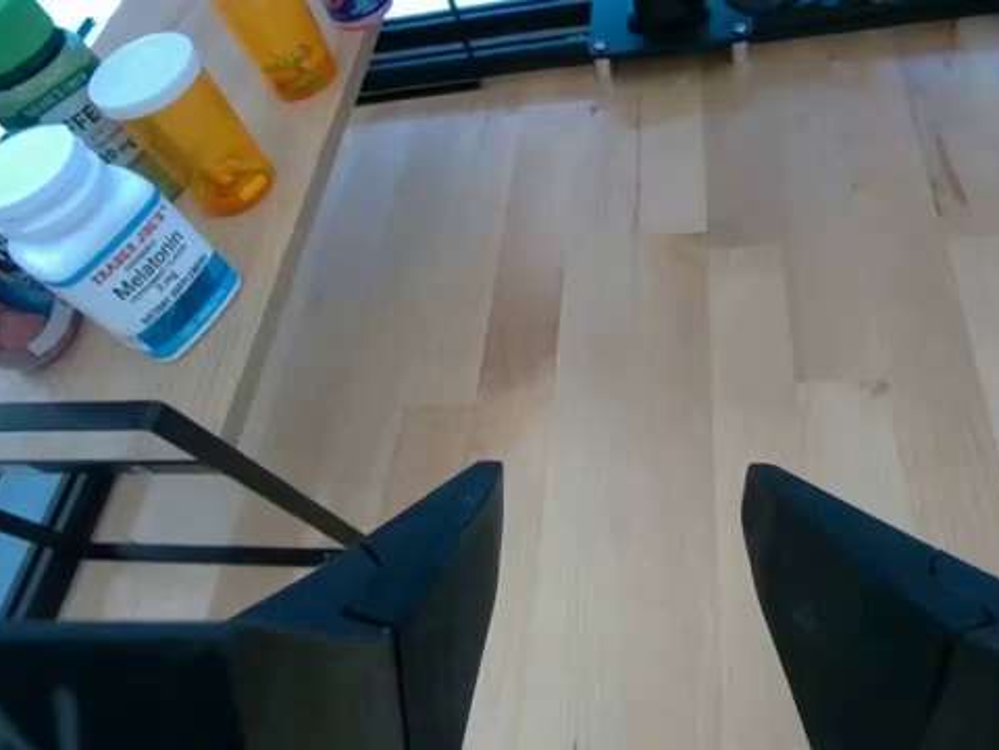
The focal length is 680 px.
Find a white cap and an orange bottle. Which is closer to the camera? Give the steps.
White cap: at (150, 69), depth: about 26.3 cm
Orange bottle: at (298, 76), depth: about 33.6 cm
Compare the depths: 26.3 < 33.6
Closer to the camera: white cap
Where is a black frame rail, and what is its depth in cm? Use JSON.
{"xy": [63, 542], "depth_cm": 39.2}
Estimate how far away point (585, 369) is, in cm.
40.3
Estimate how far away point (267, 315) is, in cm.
27.7
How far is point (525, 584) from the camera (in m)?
0.35
